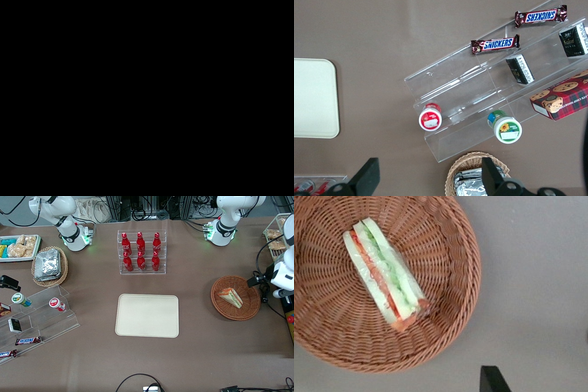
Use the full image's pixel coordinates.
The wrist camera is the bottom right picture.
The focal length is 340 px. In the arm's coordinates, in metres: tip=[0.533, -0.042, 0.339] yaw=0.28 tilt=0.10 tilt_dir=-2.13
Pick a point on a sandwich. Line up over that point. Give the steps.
Sandwich: at (385, 274)
Going straight down, the gripper lands at: (413, 246)
Error right in the picture: about -0.030 m
Error up in the picture: about -0.018 m
Picture right, in the arm's axes = (cos(yaw), sin(yaw)) = (cos(0.28), sin(0.28)) = (0.961, 0.276)
Picture up, in the arm's axes = (-sin(yaw), cos(yaw)) = (-0.276, 0.961)
Move = error right * picture right + error up * picture up = -0.030 * (0.961, 0.276) + (-0.018) * (-0.276, 0.961) = (-0.024, -0.026) m
New position = tip + move = (0.533, -0.042) + (-0.024, -0.026) = (0.509, -0.068) m
Length of the move = sqrt((-0.024)^2 + (-0.026)^2) = 0.035 m
Lined up before moving (within 0.02 m)? 0.035 >= 0.02, so no
